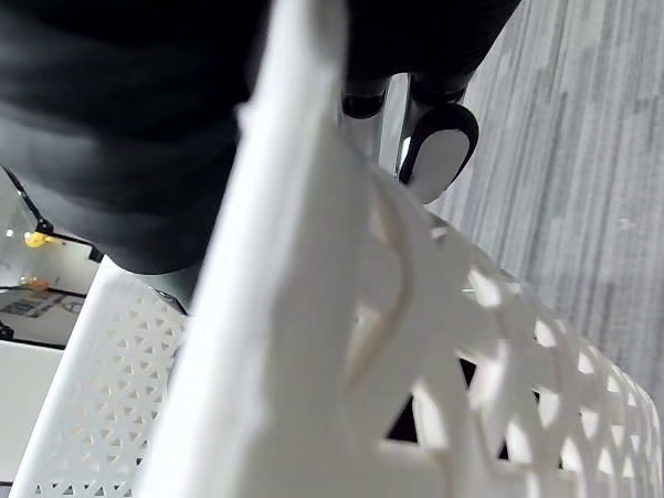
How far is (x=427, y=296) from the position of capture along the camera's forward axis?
45 mm

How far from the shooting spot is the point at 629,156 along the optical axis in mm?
593

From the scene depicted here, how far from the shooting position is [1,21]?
0.034 metres

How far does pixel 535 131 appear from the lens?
762 mm

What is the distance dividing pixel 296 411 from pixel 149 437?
0.737 feet

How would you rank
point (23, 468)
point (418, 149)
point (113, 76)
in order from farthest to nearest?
point (23, 468) > point (418, 149) > point (113, 76)

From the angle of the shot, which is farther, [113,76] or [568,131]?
[568,131]

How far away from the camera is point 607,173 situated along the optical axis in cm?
61.6

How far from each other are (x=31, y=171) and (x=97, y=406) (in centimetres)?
21.6

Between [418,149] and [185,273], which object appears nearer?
[185,273]

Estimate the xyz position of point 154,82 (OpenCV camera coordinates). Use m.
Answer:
(-0.022, -0.021, 0.041)

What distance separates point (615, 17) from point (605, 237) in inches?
18.09

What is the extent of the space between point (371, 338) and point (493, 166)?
903 millimetres

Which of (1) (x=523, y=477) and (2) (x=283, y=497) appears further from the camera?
(1) (x=523, y=477)

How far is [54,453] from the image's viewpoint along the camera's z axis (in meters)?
0.181

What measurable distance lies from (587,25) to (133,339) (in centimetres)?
99.4

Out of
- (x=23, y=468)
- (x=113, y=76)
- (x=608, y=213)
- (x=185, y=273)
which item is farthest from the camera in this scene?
(x=608, y=213)

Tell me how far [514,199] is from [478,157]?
0.573 ft

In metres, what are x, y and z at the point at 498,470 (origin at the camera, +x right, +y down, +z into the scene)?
(0.035, 0.046, 0.068)

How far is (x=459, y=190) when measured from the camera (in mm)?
903

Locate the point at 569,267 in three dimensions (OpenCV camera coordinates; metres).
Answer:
(0.433, 0.035, 0.621)

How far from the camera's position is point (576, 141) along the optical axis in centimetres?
68.0

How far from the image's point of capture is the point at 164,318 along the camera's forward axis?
0.716 feet
